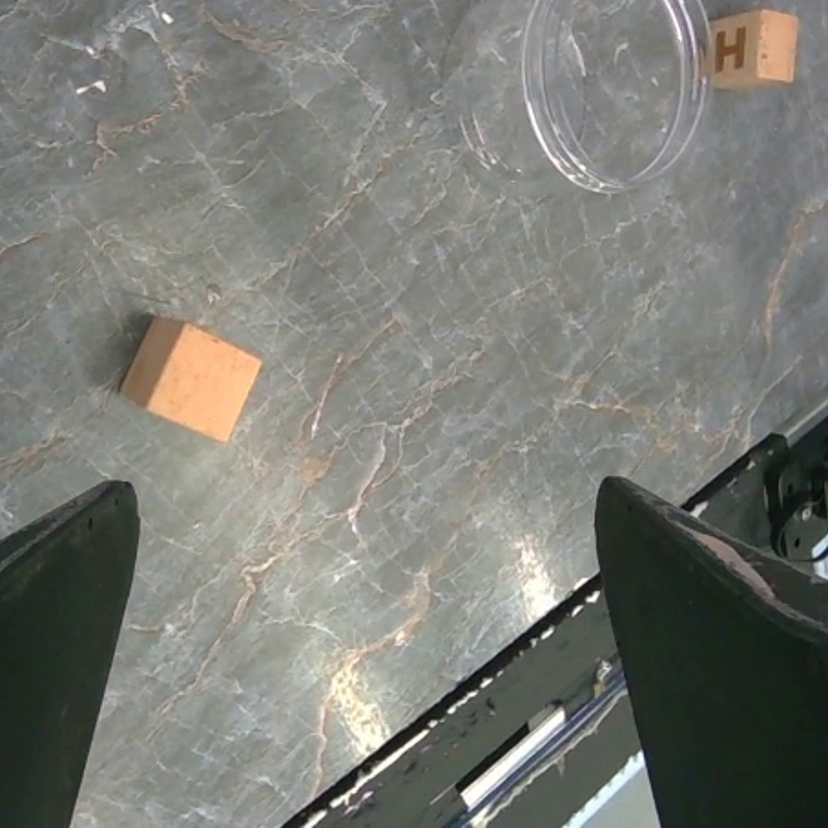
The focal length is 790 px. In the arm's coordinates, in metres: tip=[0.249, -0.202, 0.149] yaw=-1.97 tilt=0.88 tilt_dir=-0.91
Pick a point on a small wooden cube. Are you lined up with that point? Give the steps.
Small wooden cube: pixel (192, 376)
Where the gripper would land if lowered straight down: (183, 408)
Gap right in the picture ≈ 0.002 m
Gap up in the picture ≈ 0.010 m
Picture right, in the arm's axes = (cos(yaw), sin(yaw)) = (cos(-1.97), sin(-1.97)) = (-0.389, -0.921)
Picture up, in the arm's axes = (-sin(yaw), cos(yaw)) = (0.921, -0.389)
Move = gap right × picture right + gap up × picture up = 0.002 × (-0.389, -0.921) + 0.010 × (0.921, -0.389) = (0.008, -0.006) m
Goal = tip + move = (0.249, -0.202) + (0.008, -0.006) = (0.257, -0.208) m
Length of the move = √(0.008² + (-0.006)²) = 0.010 m
Lined up (within 0.02 m)? 0.010 < 0.02, so yes
